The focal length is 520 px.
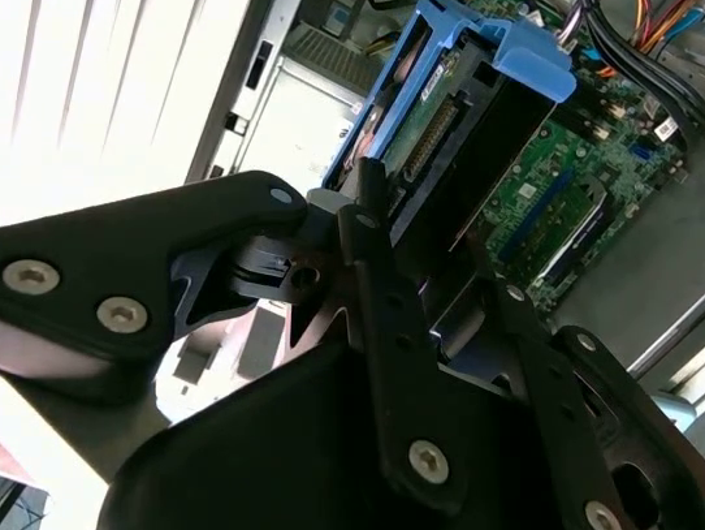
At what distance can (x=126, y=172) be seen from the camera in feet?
1.622

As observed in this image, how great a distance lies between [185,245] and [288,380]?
0.095 ft

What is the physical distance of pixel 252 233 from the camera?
101mm

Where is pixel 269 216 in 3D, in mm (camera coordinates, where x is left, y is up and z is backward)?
(16, 10, -102)

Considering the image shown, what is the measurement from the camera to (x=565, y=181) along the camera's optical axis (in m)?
0.439

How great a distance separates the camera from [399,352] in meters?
0.080

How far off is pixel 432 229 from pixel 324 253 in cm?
3.7

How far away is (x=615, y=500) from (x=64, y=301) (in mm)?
80

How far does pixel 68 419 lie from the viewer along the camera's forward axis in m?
0.066

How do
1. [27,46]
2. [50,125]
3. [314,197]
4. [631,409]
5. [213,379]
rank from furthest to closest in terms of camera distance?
1. [213,379]
2. [50,125]
3. [27,46]
4. [314,197]
5. [631,409]

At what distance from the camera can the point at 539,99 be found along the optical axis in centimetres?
11.8

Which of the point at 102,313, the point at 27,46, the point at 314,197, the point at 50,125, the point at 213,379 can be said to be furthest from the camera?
the point at 213,379

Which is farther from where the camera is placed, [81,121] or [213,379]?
[213,379]

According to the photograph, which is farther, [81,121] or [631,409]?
[81,121]

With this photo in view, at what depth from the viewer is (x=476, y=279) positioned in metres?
0.126

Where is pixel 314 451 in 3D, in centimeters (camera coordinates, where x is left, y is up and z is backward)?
(0.5, -2.4, -6.8)

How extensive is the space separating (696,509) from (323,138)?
259mm

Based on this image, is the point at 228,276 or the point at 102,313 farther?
the point at 228,276

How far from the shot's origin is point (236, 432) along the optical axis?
6.6 centimetres

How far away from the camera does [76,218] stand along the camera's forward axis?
8.0 cm

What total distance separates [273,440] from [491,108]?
92 mm

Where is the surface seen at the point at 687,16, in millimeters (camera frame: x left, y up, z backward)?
(-226, 168, -329)

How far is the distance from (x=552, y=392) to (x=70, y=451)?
0.072 m
